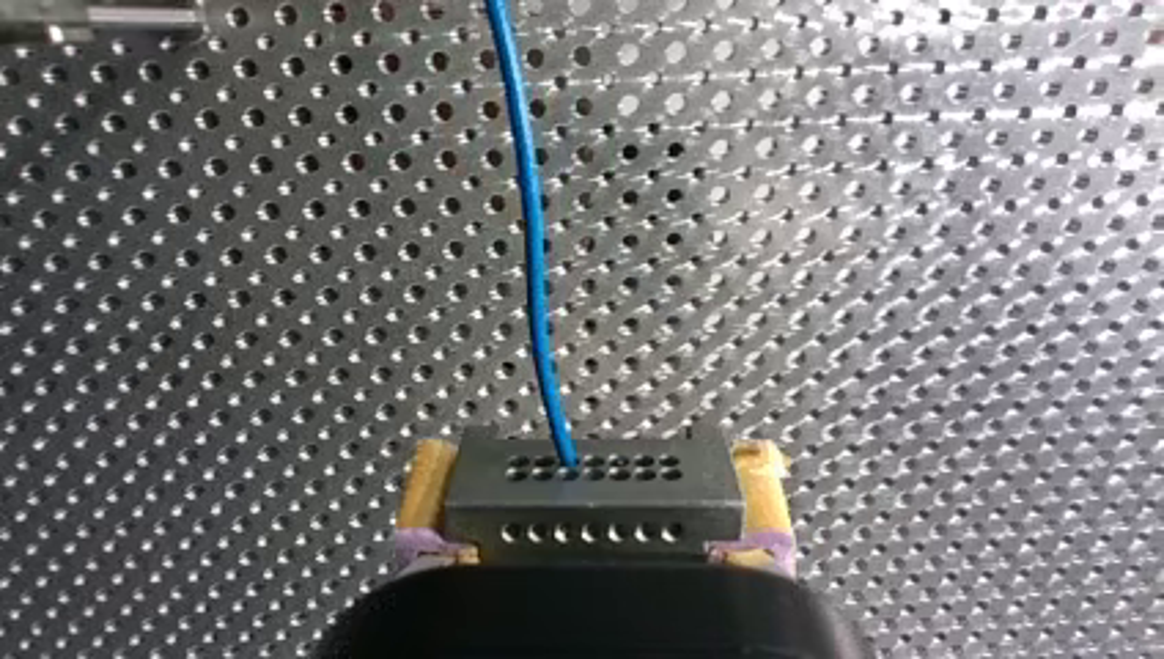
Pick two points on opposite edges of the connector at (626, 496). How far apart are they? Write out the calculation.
Actual size ≈ 4.1 cm
Edge pixels: (440, 496), (739, 496)
Apparent size = 739 - 440 = 299 px
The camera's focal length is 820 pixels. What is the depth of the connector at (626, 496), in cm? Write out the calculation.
Depth = focal length × actual size / apparent size = 820 × 4.1 / 299 = 11.2 cm
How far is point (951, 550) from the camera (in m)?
0.439
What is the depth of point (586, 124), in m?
0.356
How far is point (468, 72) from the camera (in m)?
0.348
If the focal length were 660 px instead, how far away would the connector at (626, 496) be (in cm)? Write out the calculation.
Depth = focal length × actual size / apparent size = 660 × 4.1 / 299 = 9.1 cm
